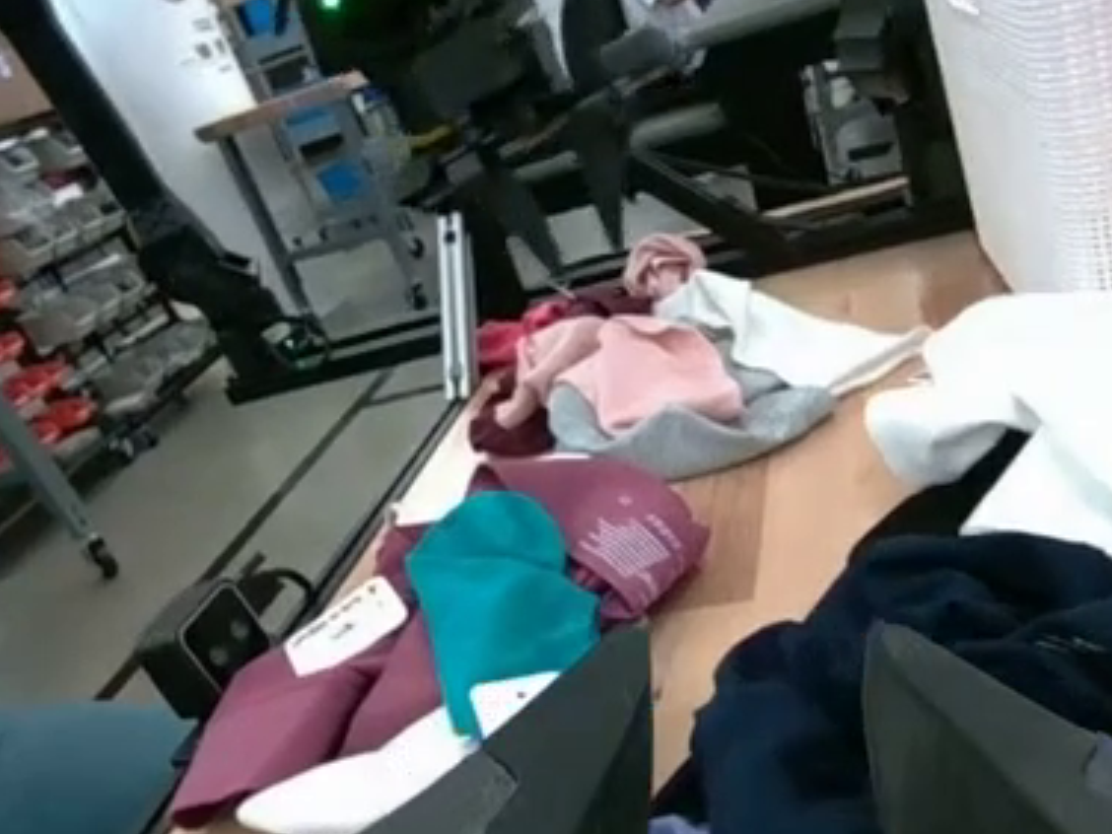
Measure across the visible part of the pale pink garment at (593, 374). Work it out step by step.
True span ≈ 12.4 cm
Edges: (519, 374), (726, 374)
Span in the image = 726 − 519 = 207 px
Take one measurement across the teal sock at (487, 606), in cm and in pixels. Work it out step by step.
True span ≈ 7.1 cm
Edges: (432, 651), (564, 546)
Span in the image = √((564 − 432)² + (651 − 546)²) = 169 px
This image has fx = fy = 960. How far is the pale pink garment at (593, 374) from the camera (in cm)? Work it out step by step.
Depth = focal length × true span ÷ span in the image = 960 × 12.4 ÷ 207 = 57.5 cm
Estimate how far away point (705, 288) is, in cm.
61.0
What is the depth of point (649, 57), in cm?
50.3
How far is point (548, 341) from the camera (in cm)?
58.8
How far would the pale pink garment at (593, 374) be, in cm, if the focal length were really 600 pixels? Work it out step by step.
Depth = focal length × true span ÷ span in the image = 600 × 12.4 ÷ 207 = 35.9 cm
